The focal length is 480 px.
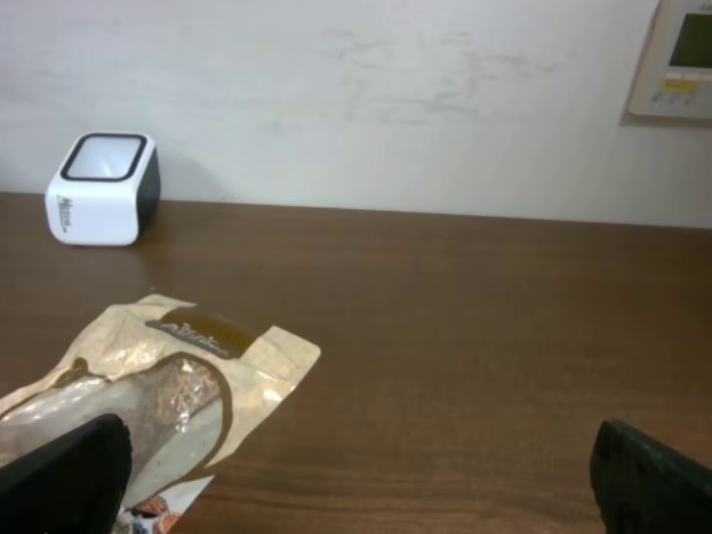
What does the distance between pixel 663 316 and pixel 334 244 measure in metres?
0.337

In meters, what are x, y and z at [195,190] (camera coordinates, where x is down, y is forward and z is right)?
(-0.099, 0.626, -0.209)

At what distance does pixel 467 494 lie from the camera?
0.276 metres

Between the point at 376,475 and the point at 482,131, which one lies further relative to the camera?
the point at 482,131

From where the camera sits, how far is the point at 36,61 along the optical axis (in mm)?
547

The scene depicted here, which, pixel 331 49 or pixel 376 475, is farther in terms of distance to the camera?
pixel 331 49

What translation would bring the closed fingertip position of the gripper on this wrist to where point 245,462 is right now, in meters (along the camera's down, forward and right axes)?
(0.082, 0.192, -0.066)

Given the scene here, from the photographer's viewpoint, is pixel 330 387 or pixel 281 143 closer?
pixel 330 387

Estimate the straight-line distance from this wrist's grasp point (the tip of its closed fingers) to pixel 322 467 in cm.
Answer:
21.1

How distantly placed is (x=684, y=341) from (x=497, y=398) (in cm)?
20.4

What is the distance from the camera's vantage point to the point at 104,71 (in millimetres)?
553

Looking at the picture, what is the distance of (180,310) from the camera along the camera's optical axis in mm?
375

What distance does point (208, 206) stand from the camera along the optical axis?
616 millimetres

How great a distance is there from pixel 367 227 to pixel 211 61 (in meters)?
0.262

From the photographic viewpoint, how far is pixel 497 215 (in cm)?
64.4

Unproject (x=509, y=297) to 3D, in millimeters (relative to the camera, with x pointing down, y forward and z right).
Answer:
(29, 465, 149)

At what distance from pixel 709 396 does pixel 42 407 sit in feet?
1.480

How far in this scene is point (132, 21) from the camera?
0.527 meters

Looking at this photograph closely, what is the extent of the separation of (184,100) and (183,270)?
8.88 inches

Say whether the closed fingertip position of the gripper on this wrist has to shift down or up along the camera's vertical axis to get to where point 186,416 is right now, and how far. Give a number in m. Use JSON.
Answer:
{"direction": "down", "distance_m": 0.052}

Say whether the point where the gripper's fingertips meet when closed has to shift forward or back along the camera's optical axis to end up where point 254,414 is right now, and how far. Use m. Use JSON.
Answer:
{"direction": "forward", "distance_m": 0.212}

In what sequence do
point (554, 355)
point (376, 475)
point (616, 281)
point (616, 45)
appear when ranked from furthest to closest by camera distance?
1. point (616, 45)
2. point (616, 281)
3. point (554, 355)
4. point (376, 475)

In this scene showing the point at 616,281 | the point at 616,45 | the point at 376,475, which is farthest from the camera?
the point at 616,45

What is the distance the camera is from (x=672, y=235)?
62.3 cm

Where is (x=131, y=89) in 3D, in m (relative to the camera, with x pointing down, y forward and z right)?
(-0.208, 0.563, -0.264)

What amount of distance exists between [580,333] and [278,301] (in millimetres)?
269

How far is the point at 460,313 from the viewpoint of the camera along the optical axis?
17.10 inches
